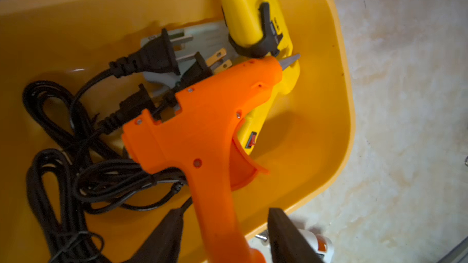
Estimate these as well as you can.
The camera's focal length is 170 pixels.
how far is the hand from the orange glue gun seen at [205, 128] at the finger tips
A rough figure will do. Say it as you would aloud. five centimetres
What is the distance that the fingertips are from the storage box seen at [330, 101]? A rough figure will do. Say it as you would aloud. thirteen centimetres
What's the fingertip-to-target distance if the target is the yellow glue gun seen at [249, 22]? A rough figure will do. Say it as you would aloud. eleven centimetres
